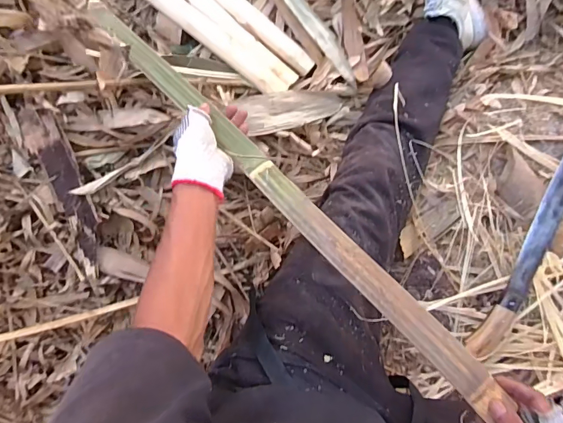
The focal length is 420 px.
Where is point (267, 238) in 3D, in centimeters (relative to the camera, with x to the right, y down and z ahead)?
(-2.1, 4.4, 68.4)

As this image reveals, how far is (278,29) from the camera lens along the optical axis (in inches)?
30.04

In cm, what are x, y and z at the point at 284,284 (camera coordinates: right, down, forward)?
(0.4, 10.1, 58.5)

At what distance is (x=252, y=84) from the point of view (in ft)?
2.428

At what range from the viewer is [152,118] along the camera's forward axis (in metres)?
0.666

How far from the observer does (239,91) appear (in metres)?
0.743

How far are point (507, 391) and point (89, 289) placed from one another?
576 millimetres

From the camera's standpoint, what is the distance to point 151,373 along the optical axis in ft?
1.030

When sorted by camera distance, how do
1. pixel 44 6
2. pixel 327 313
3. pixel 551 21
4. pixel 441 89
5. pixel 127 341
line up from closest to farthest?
pixel 127 341 < pixel 327 313 < pixel 44 6 < pixel 441 89 < pixel 551 21

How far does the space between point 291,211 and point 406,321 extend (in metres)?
0.189

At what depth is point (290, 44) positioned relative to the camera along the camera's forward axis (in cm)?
75.8

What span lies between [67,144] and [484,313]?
0.724m

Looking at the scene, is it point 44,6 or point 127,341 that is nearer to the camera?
point 127,341

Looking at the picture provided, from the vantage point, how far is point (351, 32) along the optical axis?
785mm

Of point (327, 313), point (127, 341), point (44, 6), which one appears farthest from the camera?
point (44, 6)

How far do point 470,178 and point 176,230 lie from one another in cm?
52.1

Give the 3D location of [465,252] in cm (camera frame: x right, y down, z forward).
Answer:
(31.4, 6.9, 70.8)

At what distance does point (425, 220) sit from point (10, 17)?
0.726m

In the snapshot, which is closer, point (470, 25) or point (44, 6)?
point (44, 6)

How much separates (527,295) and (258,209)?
472 millimetres

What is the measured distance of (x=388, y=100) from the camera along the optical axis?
714 millimetres

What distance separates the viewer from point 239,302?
694 millimetres

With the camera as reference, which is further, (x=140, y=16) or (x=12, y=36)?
(x=140, y=16)
